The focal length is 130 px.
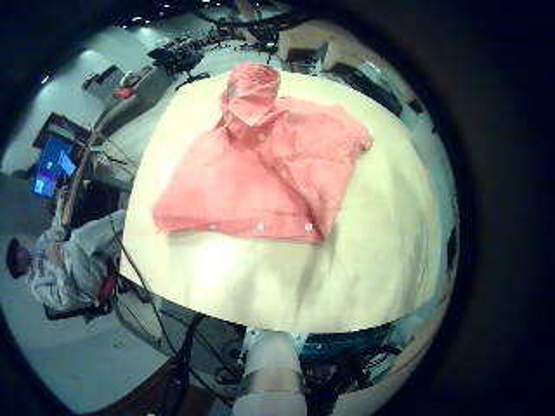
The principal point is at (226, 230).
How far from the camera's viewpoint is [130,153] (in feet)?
4.267

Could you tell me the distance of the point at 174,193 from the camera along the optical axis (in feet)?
0.718

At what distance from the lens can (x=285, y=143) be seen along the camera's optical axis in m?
0.144

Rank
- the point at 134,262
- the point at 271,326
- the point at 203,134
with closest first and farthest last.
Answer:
the point at 271,326 → the point at 203,134 → the point at 134,262

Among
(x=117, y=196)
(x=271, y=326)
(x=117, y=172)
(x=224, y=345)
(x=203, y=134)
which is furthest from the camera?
(x=117, y=172)

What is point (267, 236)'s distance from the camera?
19.0cm

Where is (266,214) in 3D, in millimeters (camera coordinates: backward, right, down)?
(-191, 60, -25)

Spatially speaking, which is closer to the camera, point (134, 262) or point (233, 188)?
point (233, 188)

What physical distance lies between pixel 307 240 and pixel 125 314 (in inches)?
80.21

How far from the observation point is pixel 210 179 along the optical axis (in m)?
0.221

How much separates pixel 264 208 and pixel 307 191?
0.222ft

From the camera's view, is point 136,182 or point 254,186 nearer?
point 254,186

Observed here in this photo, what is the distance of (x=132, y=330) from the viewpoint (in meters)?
1.134

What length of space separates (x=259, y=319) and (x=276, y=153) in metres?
0.262

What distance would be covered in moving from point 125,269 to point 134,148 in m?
1.847

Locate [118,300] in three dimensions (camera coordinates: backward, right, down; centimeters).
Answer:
(-123.2, -139.6, 91.2)

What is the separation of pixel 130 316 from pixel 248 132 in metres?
1.971

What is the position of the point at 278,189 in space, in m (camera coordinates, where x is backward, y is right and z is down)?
(-0.191, 0.082, -0.065)

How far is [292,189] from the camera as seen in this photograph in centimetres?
16.8

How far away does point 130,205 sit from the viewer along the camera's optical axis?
28.6 cm

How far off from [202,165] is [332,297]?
13.07 inches

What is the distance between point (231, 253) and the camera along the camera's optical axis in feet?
0.706
